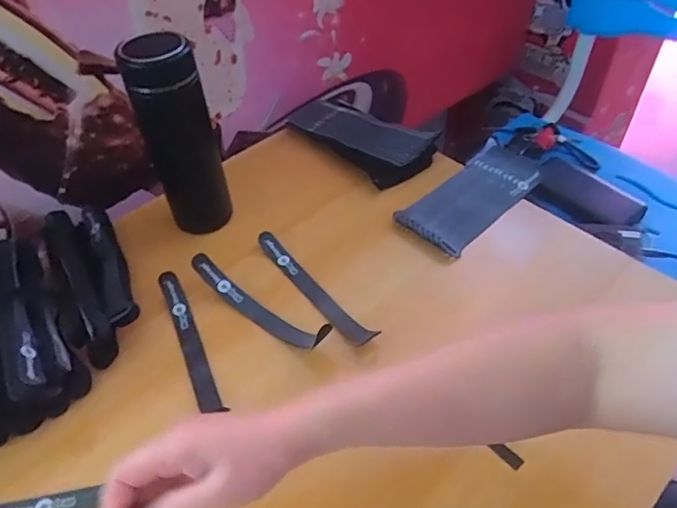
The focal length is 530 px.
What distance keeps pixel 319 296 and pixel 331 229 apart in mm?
103

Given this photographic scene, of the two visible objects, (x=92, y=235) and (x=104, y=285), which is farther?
(x=92, y=235)

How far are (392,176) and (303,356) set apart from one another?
311 mm

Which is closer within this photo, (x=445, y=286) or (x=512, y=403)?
(x=512, y=403)

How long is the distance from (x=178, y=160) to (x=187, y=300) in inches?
6.42

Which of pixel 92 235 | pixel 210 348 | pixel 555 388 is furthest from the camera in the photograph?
pixel 92 235

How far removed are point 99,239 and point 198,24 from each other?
0.310 m

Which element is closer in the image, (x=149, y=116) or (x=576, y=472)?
(x=576, y=472)

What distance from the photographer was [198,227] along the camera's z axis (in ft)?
2.152

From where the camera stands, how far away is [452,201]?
25.77 inches

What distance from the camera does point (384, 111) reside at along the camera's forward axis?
109.1 cm

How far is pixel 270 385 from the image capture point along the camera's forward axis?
0.487m

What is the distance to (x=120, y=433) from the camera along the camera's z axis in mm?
481

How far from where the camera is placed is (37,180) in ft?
2.099

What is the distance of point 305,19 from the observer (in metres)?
0.823

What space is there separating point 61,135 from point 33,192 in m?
0.075

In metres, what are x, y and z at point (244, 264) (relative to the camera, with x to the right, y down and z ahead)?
(-0.105, 0.012, 0.599)

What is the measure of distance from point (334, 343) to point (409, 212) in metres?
0.200

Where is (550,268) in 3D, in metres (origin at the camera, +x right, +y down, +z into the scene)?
(0.238, 0.016, 0.591)

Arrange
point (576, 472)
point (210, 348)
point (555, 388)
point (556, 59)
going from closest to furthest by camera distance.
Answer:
point (555, 388) → point (576, 472) → point (210, 348) → point (556, 59)

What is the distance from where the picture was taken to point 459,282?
1.854 ft

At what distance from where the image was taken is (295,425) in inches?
13.15

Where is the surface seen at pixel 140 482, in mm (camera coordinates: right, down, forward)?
(-116, 133, 312)
